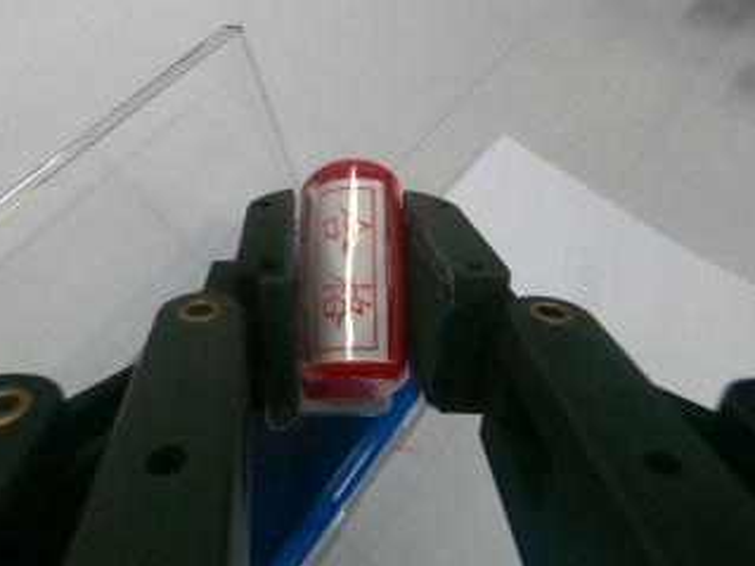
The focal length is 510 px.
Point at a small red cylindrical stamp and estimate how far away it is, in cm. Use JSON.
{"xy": [351, 316], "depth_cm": 10.0}
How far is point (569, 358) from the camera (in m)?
0.07
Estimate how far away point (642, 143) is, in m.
0.27
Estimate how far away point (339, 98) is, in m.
0.27
